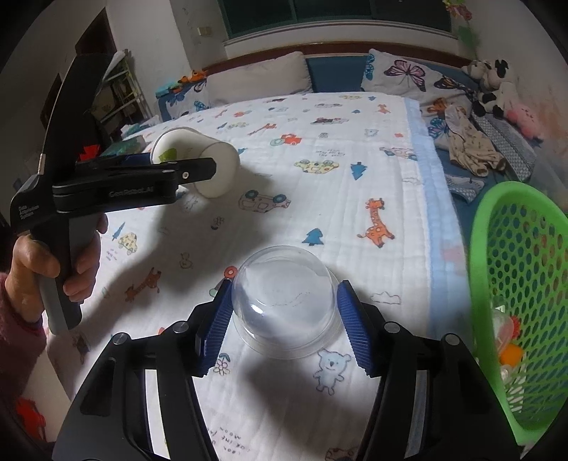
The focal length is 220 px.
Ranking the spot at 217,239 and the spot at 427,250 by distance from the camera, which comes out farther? The spot at 217,239
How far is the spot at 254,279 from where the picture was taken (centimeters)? Approximately 12.3 cm
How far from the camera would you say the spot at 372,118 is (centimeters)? Approximately 30.7 cm
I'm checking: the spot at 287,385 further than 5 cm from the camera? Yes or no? Yes
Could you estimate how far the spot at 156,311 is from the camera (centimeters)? Approximately 14.9 cm
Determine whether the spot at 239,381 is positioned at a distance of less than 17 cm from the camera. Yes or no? Yes
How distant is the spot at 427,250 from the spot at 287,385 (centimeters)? Approximately 13.4 cm
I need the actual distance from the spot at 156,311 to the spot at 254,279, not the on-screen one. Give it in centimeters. Approximately 10.1 cm
